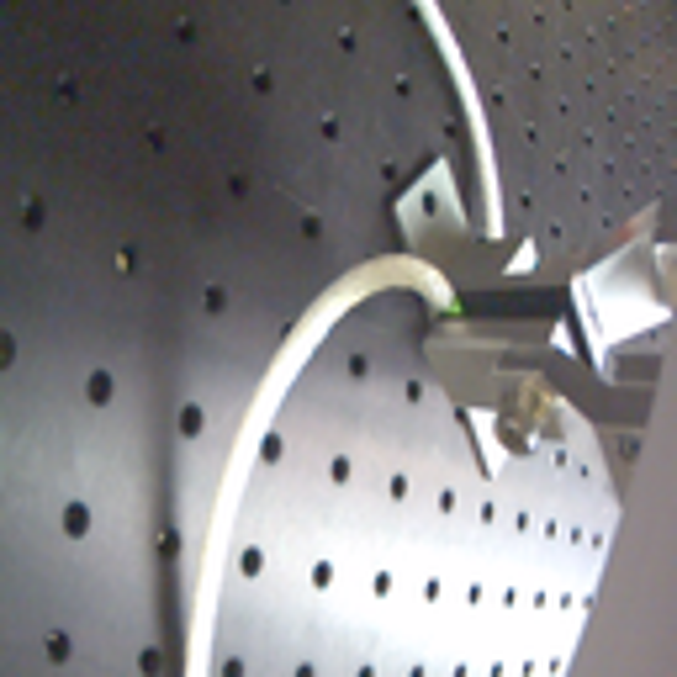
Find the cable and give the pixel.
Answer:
[277, 399]

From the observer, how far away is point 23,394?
0.376 ft

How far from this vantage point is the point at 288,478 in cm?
15.6

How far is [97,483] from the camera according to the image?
12.4 cm

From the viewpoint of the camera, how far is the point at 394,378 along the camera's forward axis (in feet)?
0.59

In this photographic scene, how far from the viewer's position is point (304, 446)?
6.25 inches

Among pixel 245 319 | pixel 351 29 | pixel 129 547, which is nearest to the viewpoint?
pixel 129 547

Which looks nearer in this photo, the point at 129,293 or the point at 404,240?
the point at 129,293

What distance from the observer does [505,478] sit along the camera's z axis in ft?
0.70

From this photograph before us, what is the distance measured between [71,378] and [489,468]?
146 millimetres

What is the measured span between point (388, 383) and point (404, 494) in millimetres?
29

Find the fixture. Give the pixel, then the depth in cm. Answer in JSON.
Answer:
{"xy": [425, 198], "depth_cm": 19.0}

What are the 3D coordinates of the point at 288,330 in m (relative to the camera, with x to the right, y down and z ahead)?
(-0.014, -0.003, 0.162)

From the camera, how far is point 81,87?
0.403 ft

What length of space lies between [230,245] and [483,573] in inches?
5.31

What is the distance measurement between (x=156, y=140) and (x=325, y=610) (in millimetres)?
112

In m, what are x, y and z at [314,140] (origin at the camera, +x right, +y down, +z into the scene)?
(-0.006, -0.045, 0.163)

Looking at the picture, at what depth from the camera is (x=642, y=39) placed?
31.7 centimetres

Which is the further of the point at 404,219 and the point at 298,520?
the point at 404,219
